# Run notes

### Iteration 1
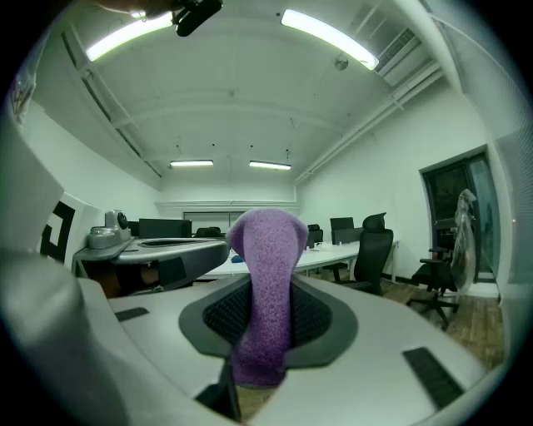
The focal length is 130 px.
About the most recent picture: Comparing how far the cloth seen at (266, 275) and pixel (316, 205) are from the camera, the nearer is the cloth seen at (266, 275).

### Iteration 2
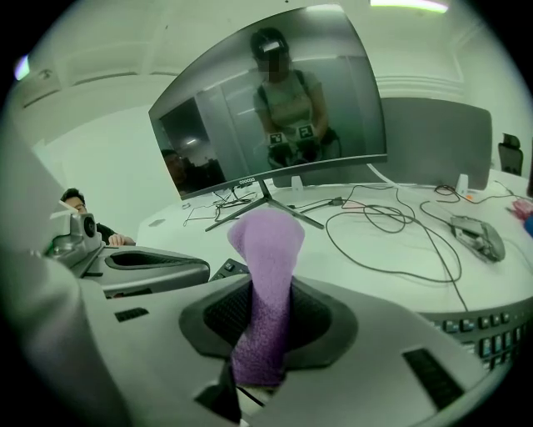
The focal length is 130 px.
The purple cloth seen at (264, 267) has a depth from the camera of 9 cm.
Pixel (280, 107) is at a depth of 20 cm.
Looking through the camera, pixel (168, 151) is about 33 cm away.
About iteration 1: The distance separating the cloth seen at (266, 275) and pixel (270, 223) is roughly 4 cm.

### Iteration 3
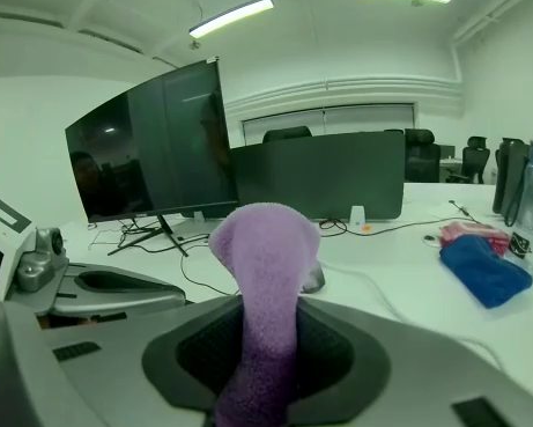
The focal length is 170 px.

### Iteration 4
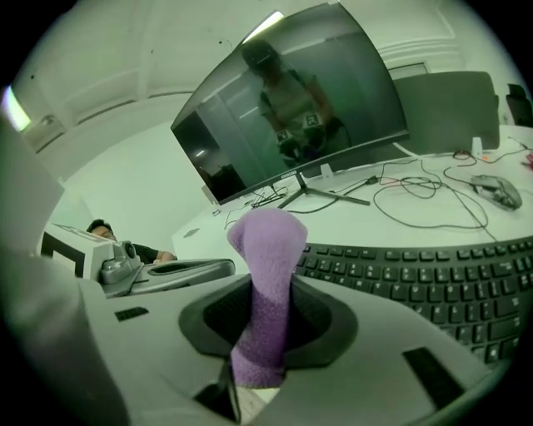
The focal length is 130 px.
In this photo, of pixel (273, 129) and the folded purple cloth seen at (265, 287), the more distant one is pixel (273, 129).

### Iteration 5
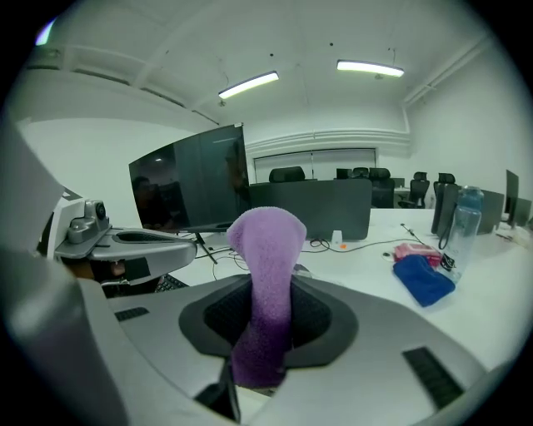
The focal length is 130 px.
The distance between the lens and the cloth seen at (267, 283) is 8 cm.
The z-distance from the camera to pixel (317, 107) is 236 cm.
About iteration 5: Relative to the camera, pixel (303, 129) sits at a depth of 267 cm.
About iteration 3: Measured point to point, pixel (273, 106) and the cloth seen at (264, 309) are 362 cm apart.
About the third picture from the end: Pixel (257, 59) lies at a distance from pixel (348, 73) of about 165 cm.
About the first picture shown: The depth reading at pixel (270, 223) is 11 cm.
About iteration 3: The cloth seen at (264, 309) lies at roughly 8 cm from the camera.
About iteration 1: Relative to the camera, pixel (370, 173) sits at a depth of 207 cm.
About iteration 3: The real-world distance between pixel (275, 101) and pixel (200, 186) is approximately 322 cm.
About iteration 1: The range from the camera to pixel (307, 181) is 421 cm.
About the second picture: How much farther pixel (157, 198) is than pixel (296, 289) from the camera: 149 cm.
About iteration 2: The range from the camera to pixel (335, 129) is 19 cm.
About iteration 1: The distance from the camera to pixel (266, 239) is 10 cm.
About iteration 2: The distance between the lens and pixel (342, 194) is 33 cm.
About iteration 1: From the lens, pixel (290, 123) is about 252 cm away.
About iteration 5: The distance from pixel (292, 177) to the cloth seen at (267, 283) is 121 cm.
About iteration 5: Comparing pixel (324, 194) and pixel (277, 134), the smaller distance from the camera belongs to pixel (324, 194).
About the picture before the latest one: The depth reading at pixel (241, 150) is 33 cm.
